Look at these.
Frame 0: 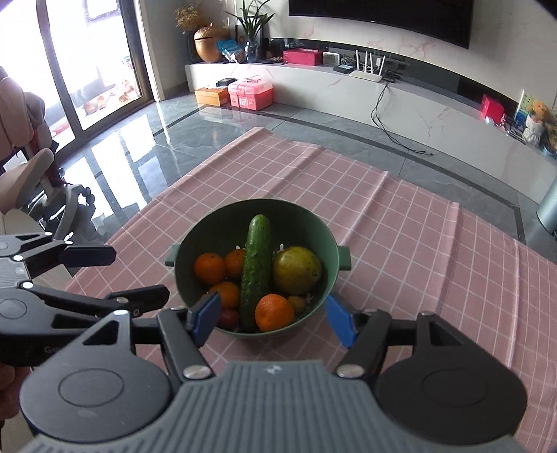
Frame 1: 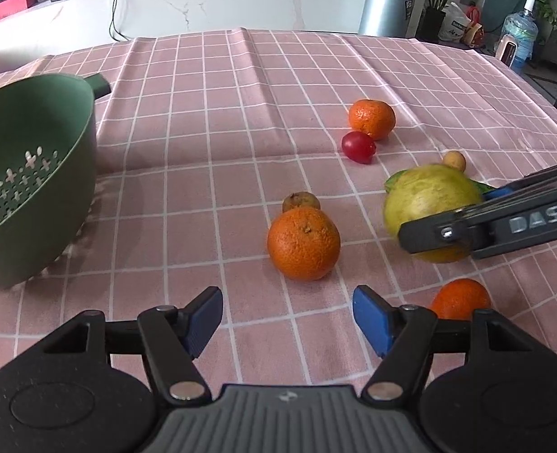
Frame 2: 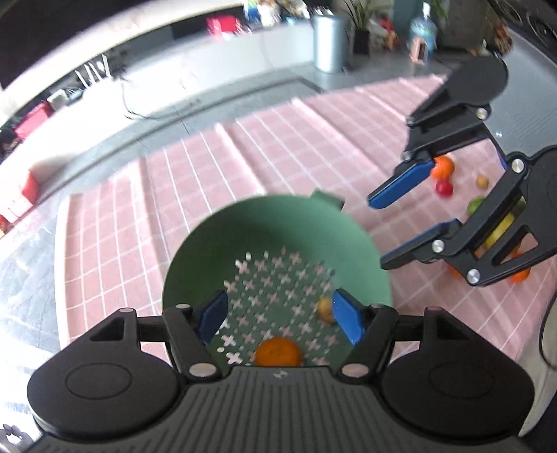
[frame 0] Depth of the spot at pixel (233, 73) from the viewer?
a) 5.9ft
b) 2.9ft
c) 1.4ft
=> a
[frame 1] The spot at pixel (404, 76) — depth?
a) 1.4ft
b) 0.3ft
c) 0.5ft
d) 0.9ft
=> a
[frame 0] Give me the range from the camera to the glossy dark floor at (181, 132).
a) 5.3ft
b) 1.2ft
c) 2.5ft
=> a
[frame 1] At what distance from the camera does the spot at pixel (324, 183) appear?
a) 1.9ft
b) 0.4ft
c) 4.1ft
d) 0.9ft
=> d
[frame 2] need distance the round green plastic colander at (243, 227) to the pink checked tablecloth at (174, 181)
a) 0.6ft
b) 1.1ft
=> a
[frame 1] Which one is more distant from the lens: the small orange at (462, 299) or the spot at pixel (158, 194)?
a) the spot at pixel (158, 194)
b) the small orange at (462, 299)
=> a
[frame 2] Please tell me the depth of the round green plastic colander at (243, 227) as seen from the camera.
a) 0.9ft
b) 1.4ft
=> a
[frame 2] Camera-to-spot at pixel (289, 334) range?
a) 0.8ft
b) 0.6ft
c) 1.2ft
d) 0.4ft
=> a
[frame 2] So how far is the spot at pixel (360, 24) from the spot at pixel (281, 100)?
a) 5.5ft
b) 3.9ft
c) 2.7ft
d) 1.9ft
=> b
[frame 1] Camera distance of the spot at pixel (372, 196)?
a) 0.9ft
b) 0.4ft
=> a
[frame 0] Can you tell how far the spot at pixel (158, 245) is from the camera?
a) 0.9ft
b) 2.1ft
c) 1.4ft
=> c
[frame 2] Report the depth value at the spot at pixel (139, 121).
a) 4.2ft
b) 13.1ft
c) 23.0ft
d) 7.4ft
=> a
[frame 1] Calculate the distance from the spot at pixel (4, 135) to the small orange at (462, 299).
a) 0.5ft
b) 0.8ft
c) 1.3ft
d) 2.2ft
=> c
